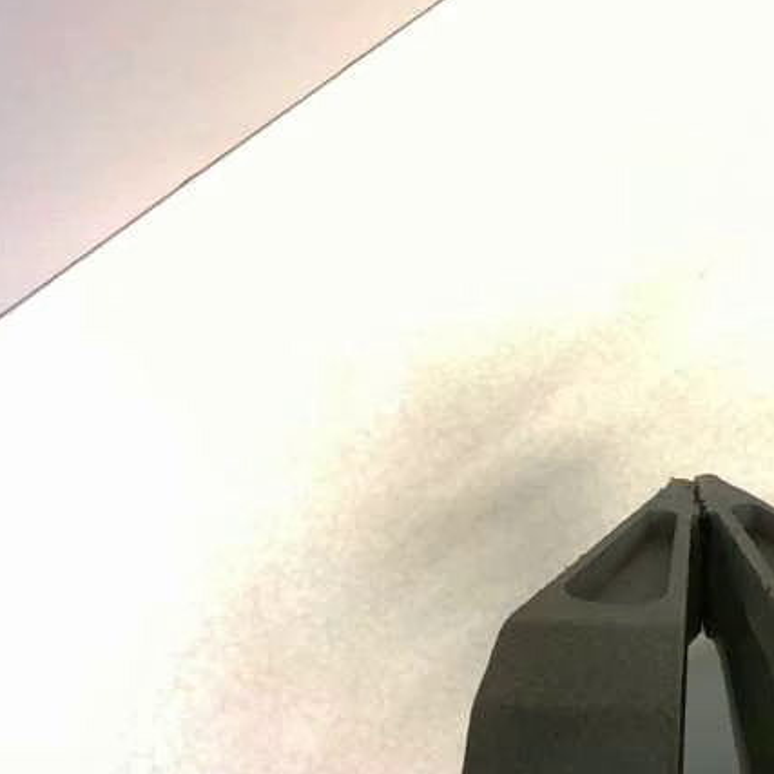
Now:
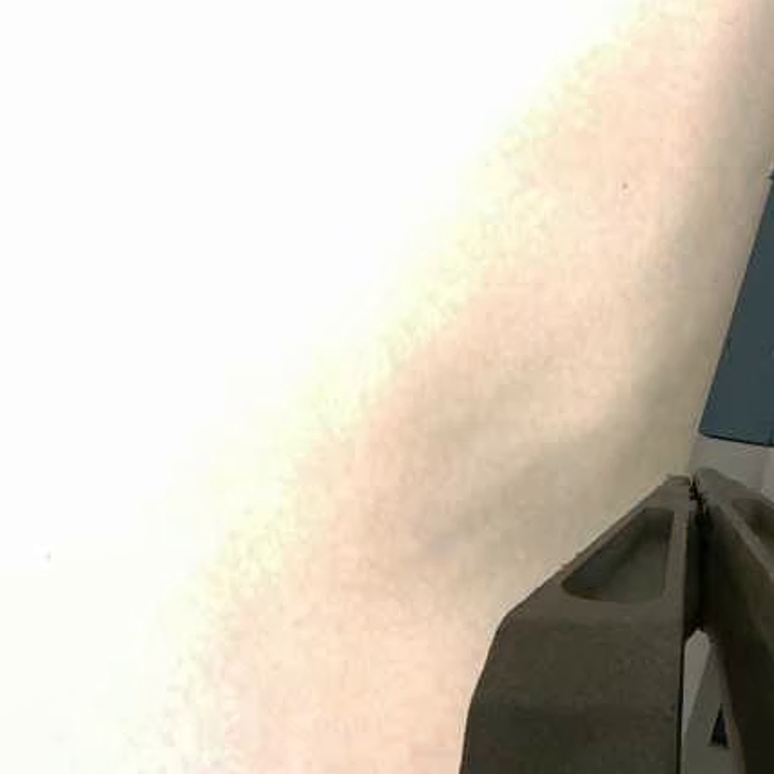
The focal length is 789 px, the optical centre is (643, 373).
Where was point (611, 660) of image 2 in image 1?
on the gripper
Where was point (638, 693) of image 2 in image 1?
on the gripper
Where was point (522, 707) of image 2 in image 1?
on the gripper
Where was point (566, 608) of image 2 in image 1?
on the gripper
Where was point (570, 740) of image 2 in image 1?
on the gripper
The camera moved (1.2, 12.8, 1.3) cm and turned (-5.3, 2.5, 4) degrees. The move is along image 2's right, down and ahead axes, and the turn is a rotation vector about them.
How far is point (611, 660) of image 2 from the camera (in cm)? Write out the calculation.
Same point in image 1: it moves with the camera, so can't triangulate
Depth ≈ 7.6 cm
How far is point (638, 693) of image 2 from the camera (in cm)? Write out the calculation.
Same point in image 1: it moves with the camera, so can't triangulate
Depth ≈ 7.2 cm
